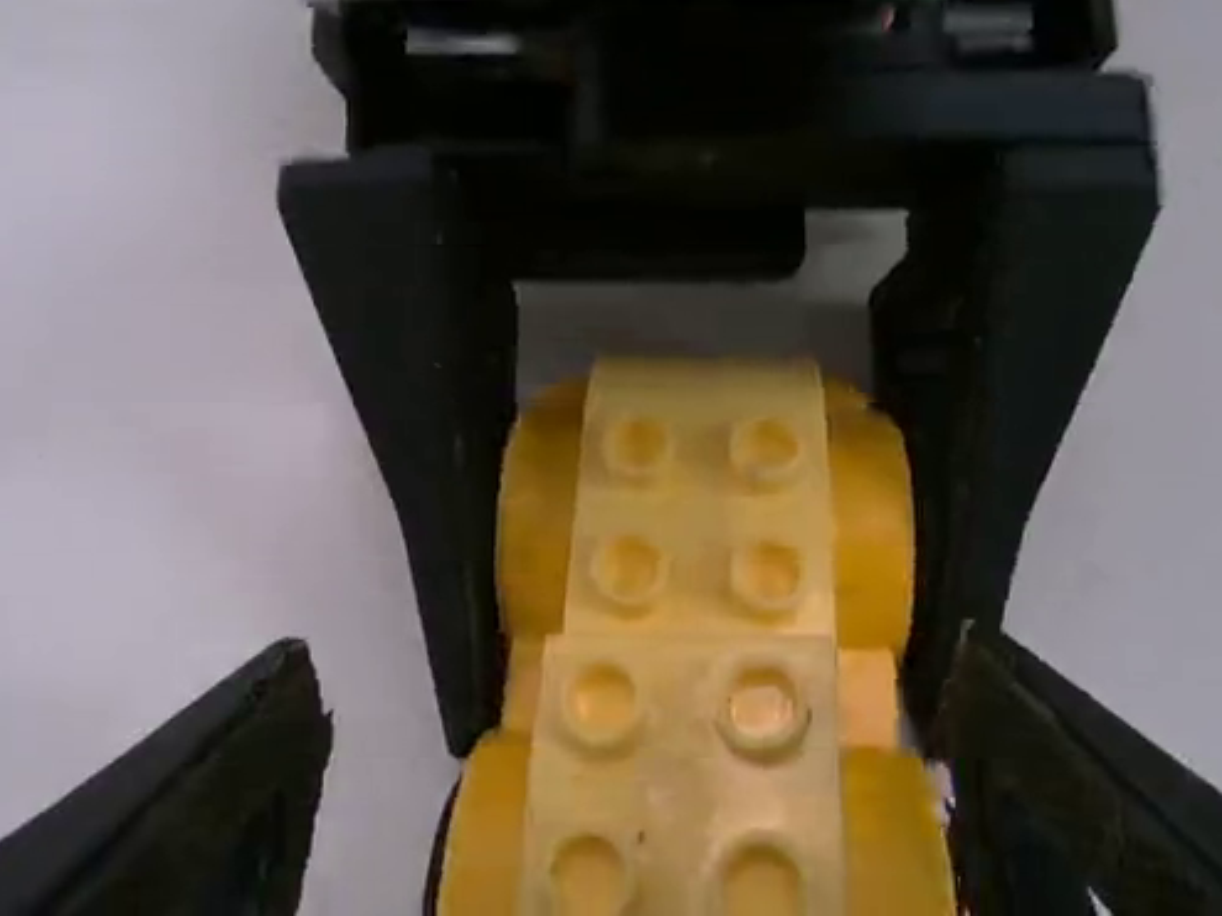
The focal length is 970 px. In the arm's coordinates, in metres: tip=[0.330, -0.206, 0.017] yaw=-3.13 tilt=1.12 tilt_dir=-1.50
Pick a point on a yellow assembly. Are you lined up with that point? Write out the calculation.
Yellow assembly: at (702, 497)
Spot straight below the gripper: (644, 717)
Error right in the image ≈ 0.007 m
Error up in the image ≈ 0.027 m
Image right, in the arm's axes = (cos(yaw), sin(yaw)) = (cos(-3.13), sin(-3.13)) = (-1.000, -0.012)
Image up, in the arm's axes = (-sin(yaw), cos(yaw)) = (0.012, -1.000)
Move = error right × image right + error up × image up = 0.007 × (-1.000, -0.012) + 0.027 × (0.012, -1.000) = (-0.007, -0.027) m
Target = tip + move = (0.330, -0.206) + (-0.007, -0.027) = (0.323, -0.233) m
Length of the move = √((-0.007)² + (-0.027)²) = 0.028 m
Lined up (within 0.02 m)? 0.028 ≥ 0.02, so no
